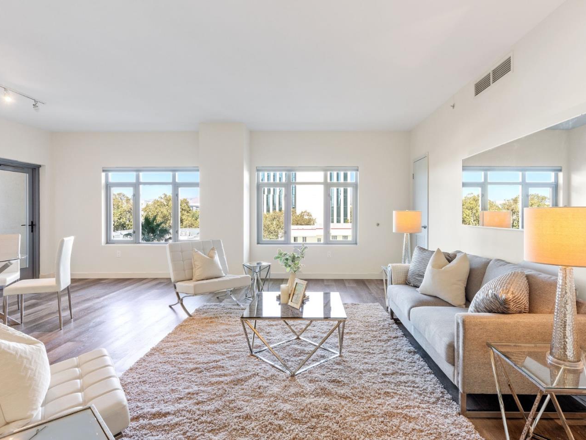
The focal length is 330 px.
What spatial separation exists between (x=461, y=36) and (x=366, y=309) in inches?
118

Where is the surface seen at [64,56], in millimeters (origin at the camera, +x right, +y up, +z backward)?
(-2148, 1536, -3227)

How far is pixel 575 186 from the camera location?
83.6 inches

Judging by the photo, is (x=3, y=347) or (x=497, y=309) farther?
(x=497, y=309)

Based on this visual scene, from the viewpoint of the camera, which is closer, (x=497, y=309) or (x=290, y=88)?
(x=497, y=309)

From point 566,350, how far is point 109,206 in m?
6.92

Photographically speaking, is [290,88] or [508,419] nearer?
[508,419]

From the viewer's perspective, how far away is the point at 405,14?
8.01ft

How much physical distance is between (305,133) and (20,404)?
5.40 m

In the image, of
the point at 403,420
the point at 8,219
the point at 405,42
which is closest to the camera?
the point at 403,420

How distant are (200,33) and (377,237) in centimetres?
440

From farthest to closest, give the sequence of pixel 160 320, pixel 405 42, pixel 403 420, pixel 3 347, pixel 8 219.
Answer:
pixel 8 219 > pixel 160 320 > pixel 405 42 > pixel 403 420 > pixel 3 347

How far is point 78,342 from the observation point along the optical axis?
3200mm

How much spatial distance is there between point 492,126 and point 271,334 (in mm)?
2945

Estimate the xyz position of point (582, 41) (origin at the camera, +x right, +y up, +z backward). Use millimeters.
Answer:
(1866, 1148, -2082)

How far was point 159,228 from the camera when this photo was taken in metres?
6.45

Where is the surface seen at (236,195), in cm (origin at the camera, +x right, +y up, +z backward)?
(-94, 41, -562)

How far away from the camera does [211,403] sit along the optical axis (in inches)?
82.8

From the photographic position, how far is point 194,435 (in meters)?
1.81

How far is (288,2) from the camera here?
2347 millimetres

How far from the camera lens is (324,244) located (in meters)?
6.19

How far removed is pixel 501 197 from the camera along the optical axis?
9.64ft

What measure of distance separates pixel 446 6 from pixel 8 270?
18.2ft
